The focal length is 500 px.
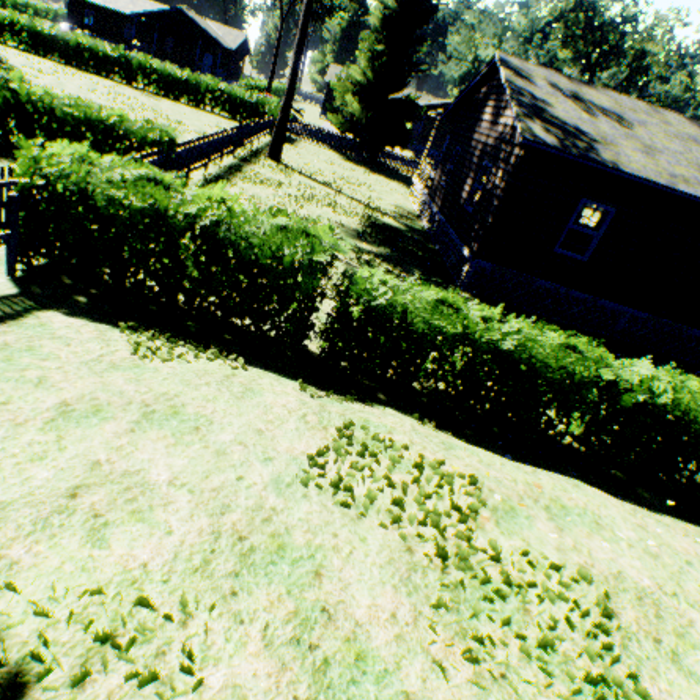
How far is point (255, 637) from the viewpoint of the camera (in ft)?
9.39

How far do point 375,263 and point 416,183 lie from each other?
13.9 m

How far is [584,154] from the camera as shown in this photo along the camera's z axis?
1292 cm

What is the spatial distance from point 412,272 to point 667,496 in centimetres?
901

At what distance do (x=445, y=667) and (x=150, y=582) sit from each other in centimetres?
183

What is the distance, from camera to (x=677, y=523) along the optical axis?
25.0 ft

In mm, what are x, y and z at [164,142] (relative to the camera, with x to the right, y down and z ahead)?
(-5186, -5779, 13446)

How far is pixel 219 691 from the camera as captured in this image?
99.8 inches

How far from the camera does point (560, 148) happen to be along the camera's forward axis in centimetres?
1274

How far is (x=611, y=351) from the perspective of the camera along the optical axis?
1523 cm

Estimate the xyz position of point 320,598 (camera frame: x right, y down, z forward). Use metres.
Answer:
(-0.20, 1.58, 3.24)

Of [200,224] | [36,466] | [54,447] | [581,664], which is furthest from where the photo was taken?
[200,224]

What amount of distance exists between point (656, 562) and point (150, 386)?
5.11 m

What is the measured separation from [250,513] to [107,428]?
160cm

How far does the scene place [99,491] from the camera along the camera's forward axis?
358 centimetres

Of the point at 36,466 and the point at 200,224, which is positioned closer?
the point at 36,466

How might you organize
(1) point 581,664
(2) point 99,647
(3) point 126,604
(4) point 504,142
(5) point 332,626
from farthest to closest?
(4) point 504,142 > (1) point 581,664 > (5) point 332,626 > (3) point 126,604 > (2) point 99,647

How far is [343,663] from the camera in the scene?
288cm

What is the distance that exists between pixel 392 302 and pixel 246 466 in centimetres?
425

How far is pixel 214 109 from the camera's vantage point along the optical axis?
36218mm

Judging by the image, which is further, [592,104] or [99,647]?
[592,104]

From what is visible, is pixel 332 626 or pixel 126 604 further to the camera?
pixel 332 626

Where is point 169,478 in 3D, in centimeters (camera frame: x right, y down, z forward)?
(-145, 102, 391)
